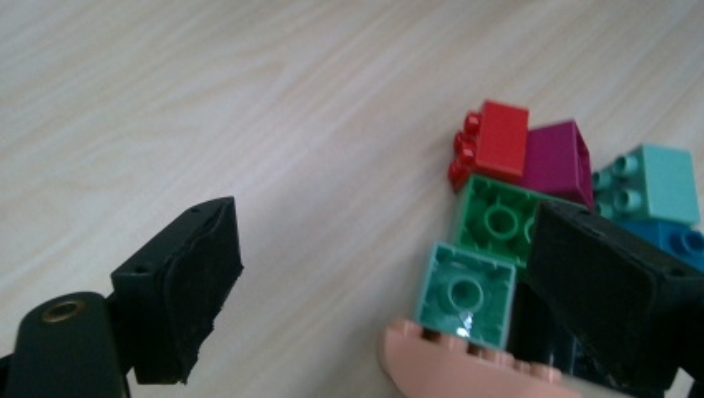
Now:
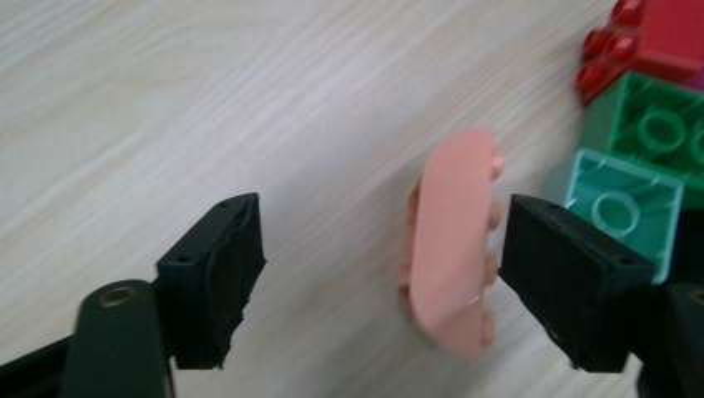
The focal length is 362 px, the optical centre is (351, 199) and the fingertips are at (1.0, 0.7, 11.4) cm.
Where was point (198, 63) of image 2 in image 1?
[130, 168]
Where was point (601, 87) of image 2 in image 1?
[463, 181]
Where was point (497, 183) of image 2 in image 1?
[382, 267]
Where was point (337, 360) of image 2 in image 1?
out of view
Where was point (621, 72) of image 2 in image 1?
[470, 173]
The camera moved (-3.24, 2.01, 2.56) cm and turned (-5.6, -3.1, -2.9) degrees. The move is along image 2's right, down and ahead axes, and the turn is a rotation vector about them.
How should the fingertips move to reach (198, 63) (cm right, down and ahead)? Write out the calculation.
Match in image 1: (130, 168)
Lens distortion: small
With the camera's turn undone = (130, 168) rotated by (5.6, 3.1, 2.9) degrees = (156, 123)
Shift in y = 123 - 63 = 60 px
Pixels from centre = 123 - 199 = -76 px
Depth = (focal length · move down - pixels from centre · move ahead) / shift = (362 · 2.01 - (-76) · 2.56) / 60 = (727.62 - (-194.56)) / 60 = 922.18 / 60 = 15.4 cm
Right of the camera = (x - centre x) · depth / focal length = (198 - 351) · 15.4 / 362 = -6.5 cm
Down from the camera = (y - centre y) · depth / focal length = (63 - 199) · 15.4 / 362 = -5.8 cm
From the fingertips = (right, down, depth) - fingertips = (-6.5, -5.8, 15.4) - (1.0, 0.7, 11.4) = (-7.5, -6.5, 4.0) cm
Would the fingertips close on that exact spot? no
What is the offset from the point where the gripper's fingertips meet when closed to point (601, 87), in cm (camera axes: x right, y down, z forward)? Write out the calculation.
Match in image 1: (463, 181)
Lens distortion: small
With the camera's turn undone = (463, 181) rotated by (5.6, 3.1, 2.9) degrees = (488, 151)
Shift in x = 488 - 601 = -113 px
Pixels from centre = 488 - 351 = 137 px
Depth = (focal length · move right - pixels from centre · move ahead) / shift = (362 · (-3.24) - 137 · 2.56) / (-113) = (-1172.88 - 350.72) / (-113) = -1523.6 / (-113) = 13.5 cm
Right of the camera = (x - centre x) · depth / focal length = (601 - 351) · 13.5 / 362 = 9.3 cm
Down from the camera = (y - centre y) · depth / focal length = (87 - 199) · 13.5 / 362 = -4.2 cm
From the fingertips = (right, down, depth) - fingertips = (9.3, -4.2, 13.5) - (1.0, 0.7, 11.4) = (8.3, -4.9, 2.1) cm
Would the fingertips close on that exact spot? no
